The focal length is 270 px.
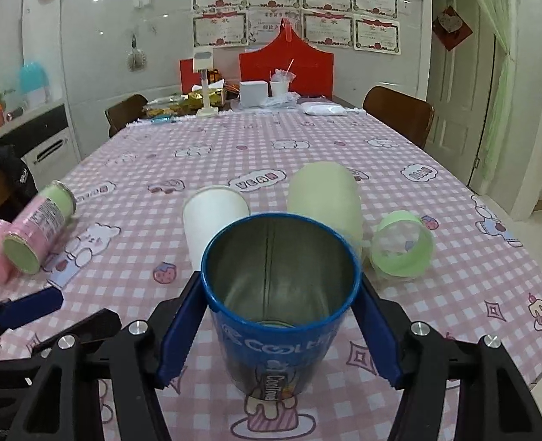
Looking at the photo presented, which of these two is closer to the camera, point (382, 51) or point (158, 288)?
point (158, 288)

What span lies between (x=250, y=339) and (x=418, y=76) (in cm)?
164.6

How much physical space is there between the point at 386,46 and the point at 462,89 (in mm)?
1054

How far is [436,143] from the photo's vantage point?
200.9cm

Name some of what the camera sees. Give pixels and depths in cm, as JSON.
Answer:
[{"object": "glossy wall tiles", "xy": [98, 14], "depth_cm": 85.8}]

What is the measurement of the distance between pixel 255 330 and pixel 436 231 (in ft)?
0.98

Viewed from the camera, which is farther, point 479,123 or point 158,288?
point 479,123

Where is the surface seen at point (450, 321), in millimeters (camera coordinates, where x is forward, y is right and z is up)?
(189, 161, -94)

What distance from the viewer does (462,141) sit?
1.75 meters

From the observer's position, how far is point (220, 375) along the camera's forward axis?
17.0cm

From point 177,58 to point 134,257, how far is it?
1.22 m

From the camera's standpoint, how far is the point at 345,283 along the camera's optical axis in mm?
118

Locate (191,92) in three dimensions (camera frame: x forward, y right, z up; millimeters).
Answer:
(871, -294, 465)

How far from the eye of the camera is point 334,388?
0.16 metres

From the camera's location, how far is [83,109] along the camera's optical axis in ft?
3.81

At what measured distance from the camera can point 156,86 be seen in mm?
1159

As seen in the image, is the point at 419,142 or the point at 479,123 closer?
the point at 419,142

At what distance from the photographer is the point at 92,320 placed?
0.329 feet
